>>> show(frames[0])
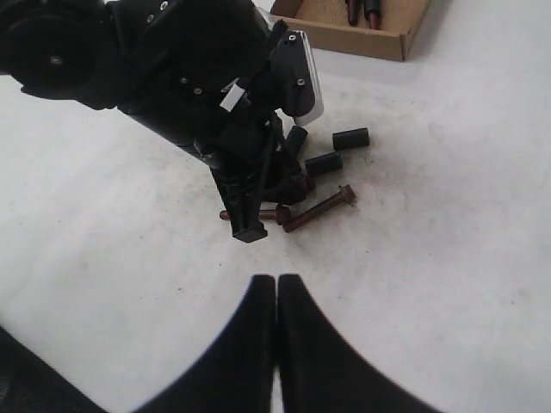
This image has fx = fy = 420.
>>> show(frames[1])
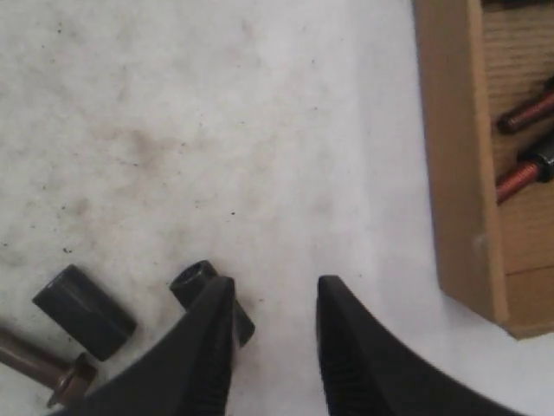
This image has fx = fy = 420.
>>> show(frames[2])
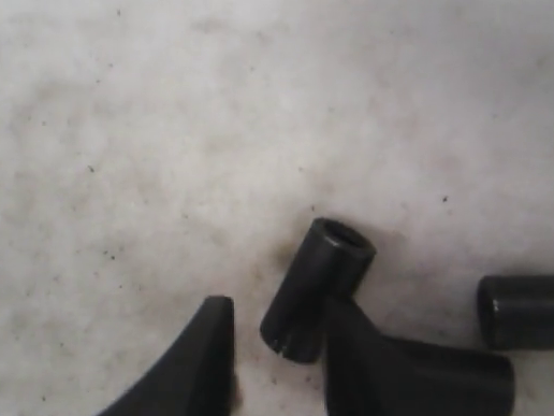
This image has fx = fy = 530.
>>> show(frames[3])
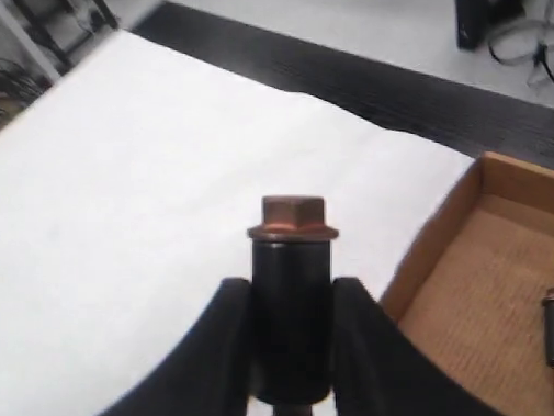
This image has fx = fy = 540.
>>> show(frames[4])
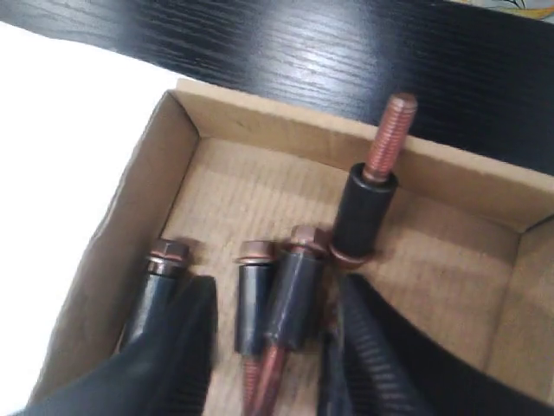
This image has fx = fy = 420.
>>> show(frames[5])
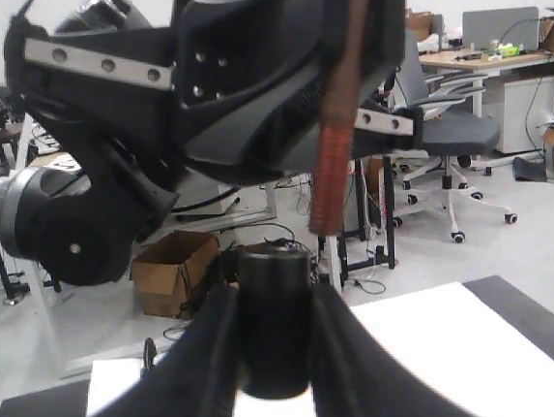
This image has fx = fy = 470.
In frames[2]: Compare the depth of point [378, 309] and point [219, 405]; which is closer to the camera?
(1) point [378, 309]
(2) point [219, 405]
(2)
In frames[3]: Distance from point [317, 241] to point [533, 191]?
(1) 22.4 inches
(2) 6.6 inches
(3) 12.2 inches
(3)
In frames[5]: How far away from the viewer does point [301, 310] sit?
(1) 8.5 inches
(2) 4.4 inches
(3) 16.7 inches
(2)
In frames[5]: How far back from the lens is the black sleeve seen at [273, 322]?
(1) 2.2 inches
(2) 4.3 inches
(2)
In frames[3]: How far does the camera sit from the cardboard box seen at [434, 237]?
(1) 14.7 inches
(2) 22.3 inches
(1)
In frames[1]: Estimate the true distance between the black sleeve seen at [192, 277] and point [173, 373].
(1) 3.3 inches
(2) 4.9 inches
(1)
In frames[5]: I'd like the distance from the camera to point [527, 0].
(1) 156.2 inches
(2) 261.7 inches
(1)
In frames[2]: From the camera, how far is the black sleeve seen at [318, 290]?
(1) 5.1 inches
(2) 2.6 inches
(1)
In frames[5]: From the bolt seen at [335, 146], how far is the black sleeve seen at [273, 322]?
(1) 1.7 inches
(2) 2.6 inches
(1)
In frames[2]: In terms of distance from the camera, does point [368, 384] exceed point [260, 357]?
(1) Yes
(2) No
(2)
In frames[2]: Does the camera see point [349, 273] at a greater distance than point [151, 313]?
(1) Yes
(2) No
(2)
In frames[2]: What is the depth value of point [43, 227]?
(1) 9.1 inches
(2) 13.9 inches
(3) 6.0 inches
(3)
